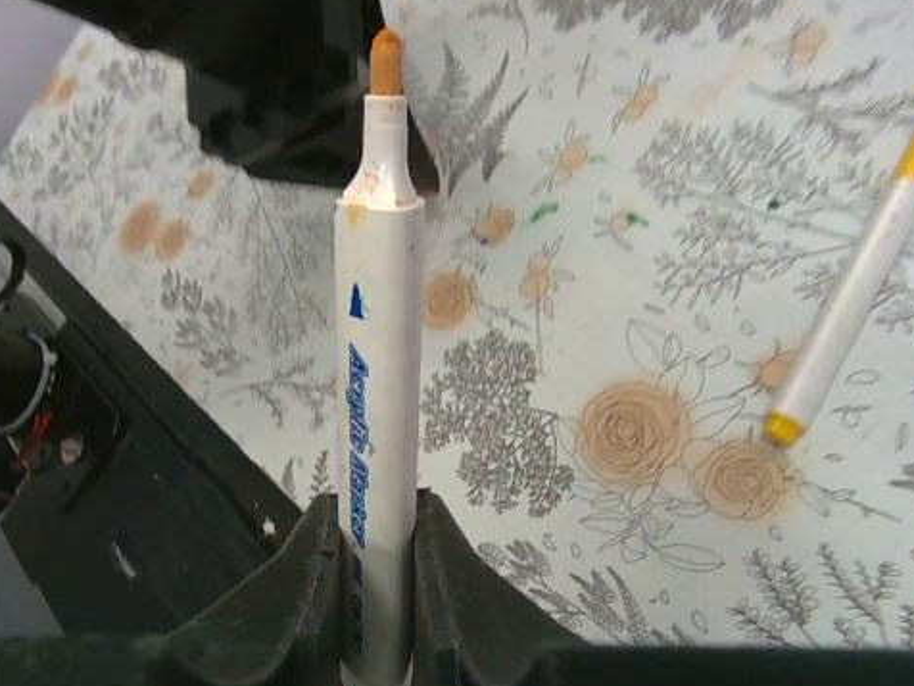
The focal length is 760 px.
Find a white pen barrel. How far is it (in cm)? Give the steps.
Pixel: (845, 310)
Edges: (789, 419), (913, 181)
Span in pixels = √((913 - 789)² + (419 - 181)²) = 268 px
Real span ≈ 8.6 cm
Depth = focal length × real span / span in pixels = 760 × 8.6 / 268 = 24.4 cm
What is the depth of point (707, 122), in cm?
29.4
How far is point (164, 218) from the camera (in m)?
0.48
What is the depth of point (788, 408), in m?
0.24
